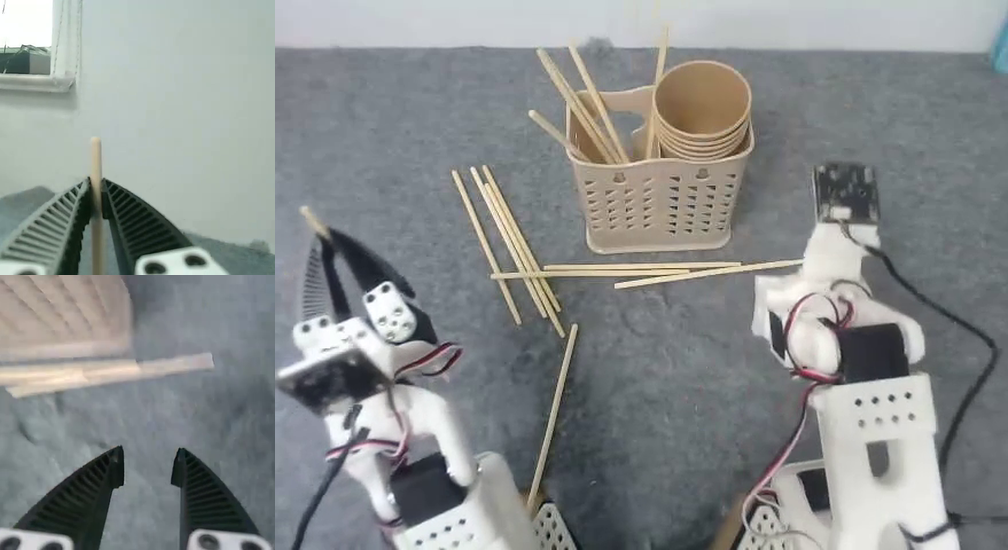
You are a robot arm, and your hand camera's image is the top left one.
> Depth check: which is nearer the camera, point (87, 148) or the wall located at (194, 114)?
The wall located at (194, 114), by the look of it.
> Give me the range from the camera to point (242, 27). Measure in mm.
I'd say 443 mm.
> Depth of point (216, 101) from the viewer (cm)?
Point (216, 101) sits about 47.1 cm away.
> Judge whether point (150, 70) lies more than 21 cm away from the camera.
Yes
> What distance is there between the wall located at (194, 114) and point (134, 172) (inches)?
I get 6.6 in.
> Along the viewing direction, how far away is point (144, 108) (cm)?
52.0 cm from the camera.
